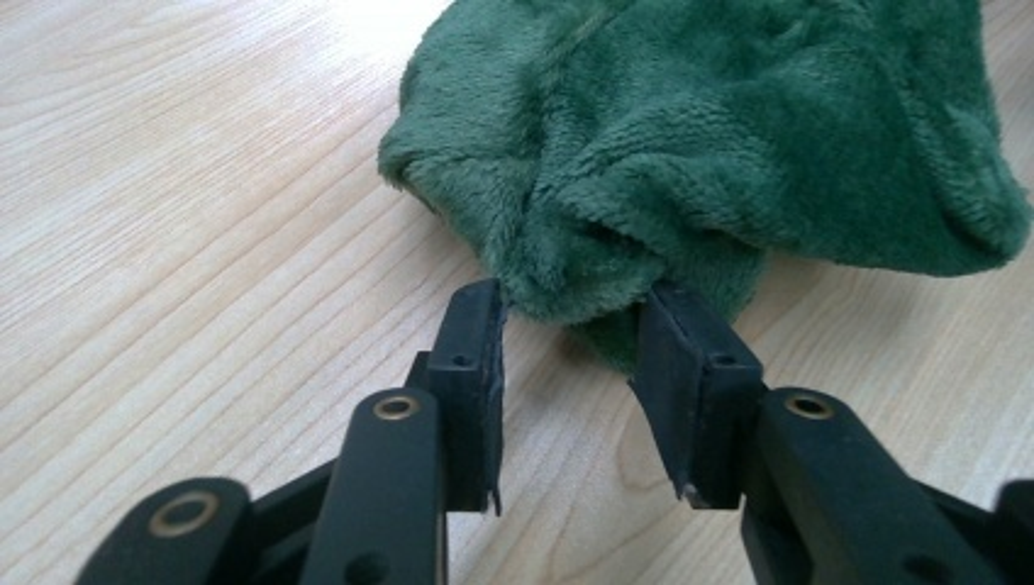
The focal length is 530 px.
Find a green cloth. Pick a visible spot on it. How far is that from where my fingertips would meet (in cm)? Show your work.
Where the fingertips would meet: at (565, 323), depth ≈ 11.2 cm
Green cloth: at (640, 140), depth ≈ 10.0 cm
Forward = object depth − fingertip depth = 10.0 − 11.2 = -1.2 cm
Right of the fingertips ≈ 1.3 cm
Down from the fingertips ≈ -3.5 cm
Distance = √(forward² + right² + down²) = √((-1.2)² + 1.3² + (-3.5)²) = 3.9 cm
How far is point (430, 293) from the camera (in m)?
0.149
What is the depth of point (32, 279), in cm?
15.1
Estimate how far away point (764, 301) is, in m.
0.145
